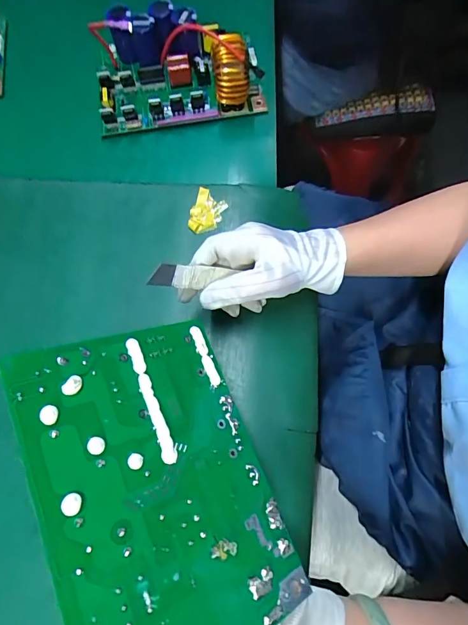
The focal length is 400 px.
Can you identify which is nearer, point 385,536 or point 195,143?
point 385,536

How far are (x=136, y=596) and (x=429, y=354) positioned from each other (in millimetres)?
360

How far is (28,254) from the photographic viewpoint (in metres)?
0.407

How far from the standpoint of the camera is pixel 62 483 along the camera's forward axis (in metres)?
0.214

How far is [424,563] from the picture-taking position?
1.285ft

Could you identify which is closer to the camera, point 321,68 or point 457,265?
point 457,265

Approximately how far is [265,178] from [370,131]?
0.461m

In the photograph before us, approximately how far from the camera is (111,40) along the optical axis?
468 mm

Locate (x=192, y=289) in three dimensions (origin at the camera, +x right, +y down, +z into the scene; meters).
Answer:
(-0.035, -0.020, 0.334)

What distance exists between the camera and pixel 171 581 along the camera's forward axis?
21.7 cm

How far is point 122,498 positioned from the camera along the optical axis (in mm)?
224

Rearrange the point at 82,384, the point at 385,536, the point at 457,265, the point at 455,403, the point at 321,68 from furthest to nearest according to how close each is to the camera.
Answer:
the point at 321,68, the point at 385,536, the point at 457,265, the point at 455,403, the point at 82,384

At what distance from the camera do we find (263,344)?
379 millimetres

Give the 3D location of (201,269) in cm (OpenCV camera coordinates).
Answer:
(-2.8, -3.6, 33.2)

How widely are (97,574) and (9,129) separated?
489 mm

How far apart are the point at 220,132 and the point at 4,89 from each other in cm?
27.4

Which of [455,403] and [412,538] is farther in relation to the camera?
[412,538]

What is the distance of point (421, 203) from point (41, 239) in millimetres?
386

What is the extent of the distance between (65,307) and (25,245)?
83 mm

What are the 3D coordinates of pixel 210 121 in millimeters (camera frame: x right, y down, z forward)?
(-27, -224, 466)

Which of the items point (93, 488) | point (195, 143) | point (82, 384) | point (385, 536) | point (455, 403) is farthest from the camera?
point (195, 143)

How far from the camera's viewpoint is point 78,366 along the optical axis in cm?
24.6

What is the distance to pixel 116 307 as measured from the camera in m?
0.400
